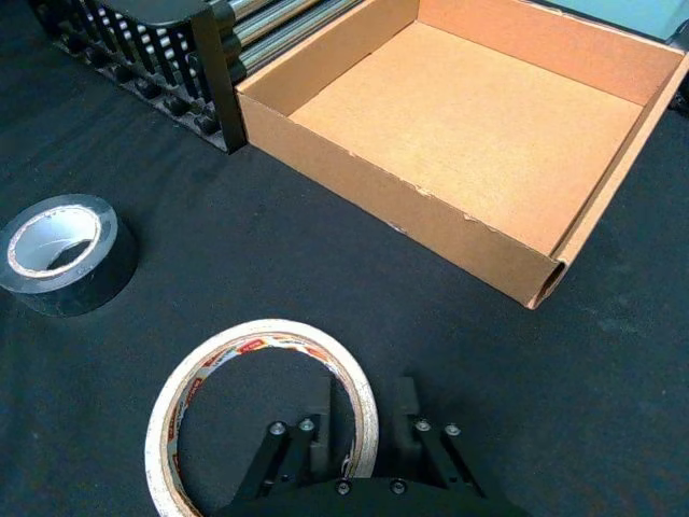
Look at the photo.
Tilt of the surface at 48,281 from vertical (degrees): 85 degrees
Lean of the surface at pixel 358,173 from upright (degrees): 0 degrees
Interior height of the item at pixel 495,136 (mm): 38 millimeters
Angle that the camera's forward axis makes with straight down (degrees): 34 degrees
